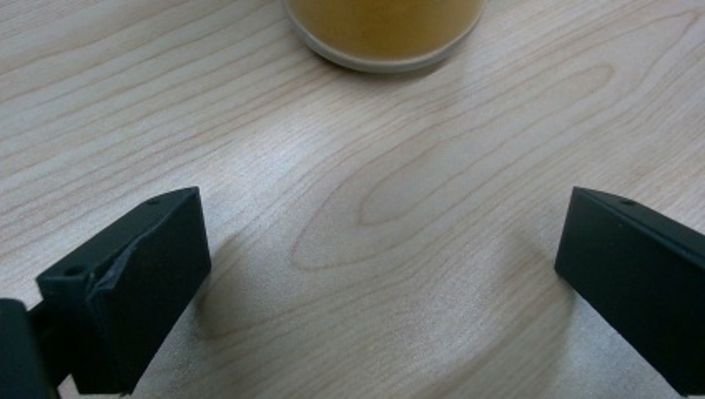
The real-world distance between the orange jar seen at 383,27 and the point at 77,240 is approximately 14.0 centimeters.
Of the two, the point at 80,373 and the orange jar seen at 383,27, the farther is the orange jar seen at 383,27.
The range from the camera to the point at 105,68 is 15.9 centimeters.
The estimated depth of the point at 285,52 from the camera is 16.5 centimeters.
The distance between the lens and the point at 241,228 is 12.8 centimeters.
A string stretched from the point at 80,373 to the point at 105,68 would measure 14.6 centimeters.
The point at 320,268 lies at roughly 12.2 centimeters from the camera.
The distance of the point at 303,283 from the point at 241,228 is about 3.0 centimeters.
